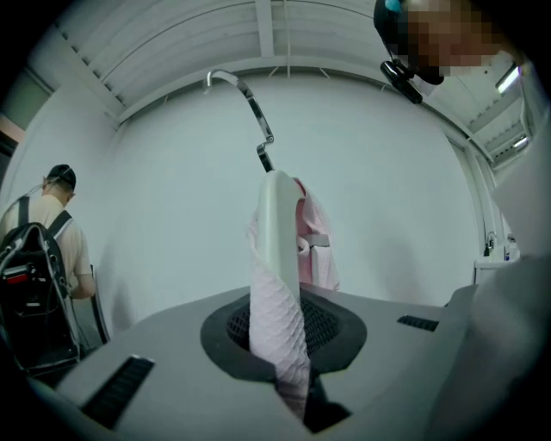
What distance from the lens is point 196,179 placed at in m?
0.715

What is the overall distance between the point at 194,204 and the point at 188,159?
0.367 metres

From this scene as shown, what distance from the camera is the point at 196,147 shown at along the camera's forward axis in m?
0.780

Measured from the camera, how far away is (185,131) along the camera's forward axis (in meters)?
0.841

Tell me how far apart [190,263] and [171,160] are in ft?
2.565

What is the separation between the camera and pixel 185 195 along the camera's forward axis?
69.3 cm

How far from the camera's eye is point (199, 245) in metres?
0.627

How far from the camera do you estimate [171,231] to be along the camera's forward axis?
64.6cm

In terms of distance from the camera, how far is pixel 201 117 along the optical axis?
0.864m

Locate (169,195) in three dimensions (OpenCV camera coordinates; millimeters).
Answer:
(-701, -165, 700)

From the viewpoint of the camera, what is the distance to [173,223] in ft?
2.153

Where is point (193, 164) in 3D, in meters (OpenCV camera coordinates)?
(-0.558, -0.379, 0.746)

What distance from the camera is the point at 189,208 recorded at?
674 millimetres

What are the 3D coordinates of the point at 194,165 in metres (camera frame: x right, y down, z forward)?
(-0.546, -0.363, 0.742)
